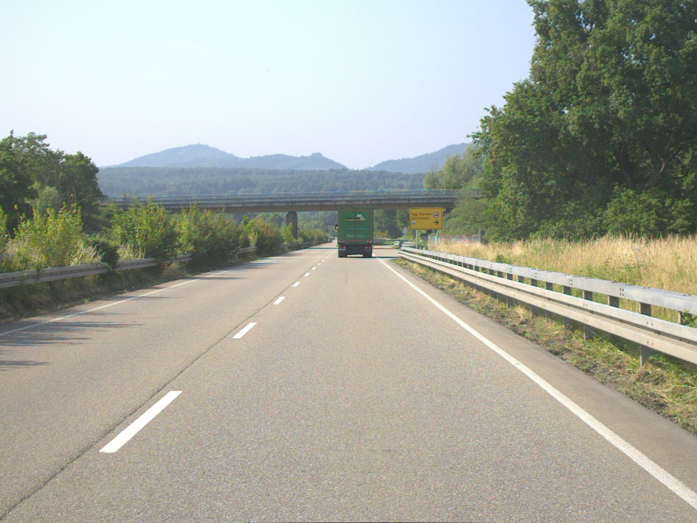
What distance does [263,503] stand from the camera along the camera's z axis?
8.68m

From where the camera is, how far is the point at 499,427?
12.2m

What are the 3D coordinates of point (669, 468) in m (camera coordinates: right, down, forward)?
(2.16, 1.39, 10.04)

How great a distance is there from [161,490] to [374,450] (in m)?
2.23

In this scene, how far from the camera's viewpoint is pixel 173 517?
8329mm

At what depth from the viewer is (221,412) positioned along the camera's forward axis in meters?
13.2

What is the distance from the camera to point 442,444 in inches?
441

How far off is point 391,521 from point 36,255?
26.8 meters

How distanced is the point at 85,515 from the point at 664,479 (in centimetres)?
371

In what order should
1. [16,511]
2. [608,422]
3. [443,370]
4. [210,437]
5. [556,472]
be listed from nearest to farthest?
[16,511], [556,472], [210,437], [608,422], [443,370]

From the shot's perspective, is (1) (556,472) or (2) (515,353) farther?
(2) (515,353)

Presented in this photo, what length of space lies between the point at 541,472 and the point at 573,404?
407cm

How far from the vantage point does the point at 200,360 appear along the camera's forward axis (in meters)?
18.6

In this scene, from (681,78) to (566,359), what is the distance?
60701mm

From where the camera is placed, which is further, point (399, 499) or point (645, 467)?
point (645, 467)

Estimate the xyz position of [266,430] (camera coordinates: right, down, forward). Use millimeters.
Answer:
(-660, 1352, 12032)

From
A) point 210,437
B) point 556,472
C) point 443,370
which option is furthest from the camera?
point 443,370

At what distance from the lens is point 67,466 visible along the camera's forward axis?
32.8 ft

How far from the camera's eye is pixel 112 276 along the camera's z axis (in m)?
43.2

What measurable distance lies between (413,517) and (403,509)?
373mm

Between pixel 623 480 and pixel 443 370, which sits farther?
pixel 443 370

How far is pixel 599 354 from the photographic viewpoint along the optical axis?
1984cm

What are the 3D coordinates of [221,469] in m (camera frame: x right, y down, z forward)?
(-0.84, 1.37, 9.95)
